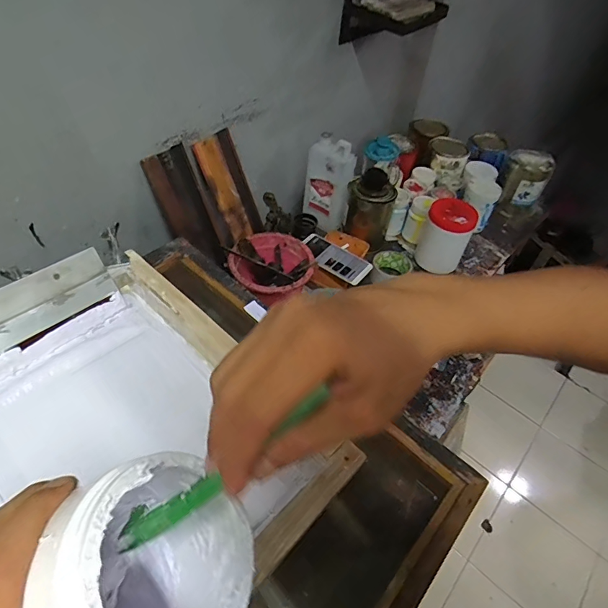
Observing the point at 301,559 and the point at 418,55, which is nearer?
the point at 301,559

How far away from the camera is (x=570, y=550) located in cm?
132.4

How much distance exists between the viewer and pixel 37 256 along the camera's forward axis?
682mm

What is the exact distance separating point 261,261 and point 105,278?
266 millimetres

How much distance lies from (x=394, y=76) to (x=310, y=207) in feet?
1.636

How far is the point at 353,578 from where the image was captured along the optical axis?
2.087 feet

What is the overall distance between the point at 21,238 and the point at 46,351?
0.704ft

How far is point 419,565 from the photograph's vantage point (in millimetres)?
455

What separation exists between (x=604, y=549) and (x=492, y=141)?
4.622 feet

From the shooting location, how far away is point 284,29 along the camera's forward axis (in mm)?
815

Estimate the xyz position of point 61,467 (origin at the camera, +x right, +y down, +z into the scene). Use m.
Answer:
(-0.274, 0.185, 0.485)

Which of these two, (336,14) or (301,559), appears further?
(336,14)

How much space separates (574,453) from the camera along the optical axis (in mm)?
1560

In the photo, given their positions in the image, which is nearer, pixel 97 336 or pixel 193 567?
pixel 193 567

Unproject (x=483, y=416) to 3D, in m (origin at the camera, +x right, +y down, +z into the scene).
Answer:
(0.706, 0.440, 1.683)

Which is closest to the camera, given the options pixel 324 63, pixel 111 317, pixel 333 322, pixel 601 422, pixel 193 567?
pixel 333 322

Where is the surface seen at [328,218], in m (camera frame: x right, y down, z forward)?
(0.060, -0.206, 1.034)

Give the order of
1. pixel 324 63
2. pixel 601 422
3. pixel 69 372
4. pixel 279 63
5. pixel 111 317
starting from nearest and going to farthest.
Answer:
pixel 69 372 → pixel 111 317 → pixel 279 63 → pixel 324 63 → pixel 601 422

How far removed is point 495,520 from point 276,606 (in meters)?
1.186

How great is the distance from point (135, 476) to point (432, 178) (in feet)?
3.513

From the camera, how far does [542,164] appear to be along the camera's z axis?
106.2cm

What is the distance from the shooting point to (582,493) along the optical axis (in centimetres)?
153.0

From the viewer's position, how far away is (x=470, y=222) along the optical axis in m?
0.897
